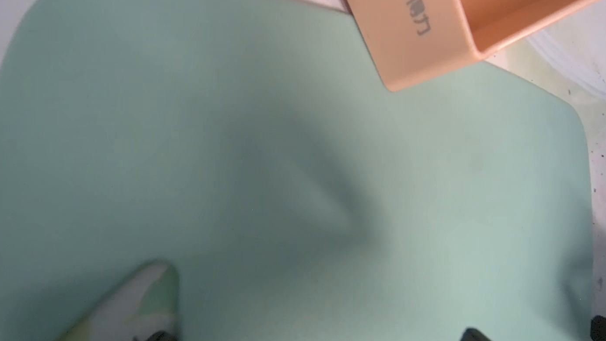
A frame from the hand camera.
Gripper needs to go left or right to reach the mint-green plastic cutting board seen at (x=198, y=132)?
left
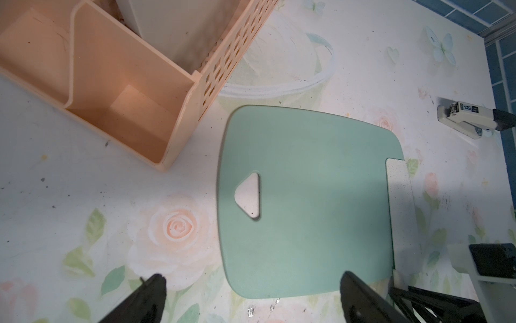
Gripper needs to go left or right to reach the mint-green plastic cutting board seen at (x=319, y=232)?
right
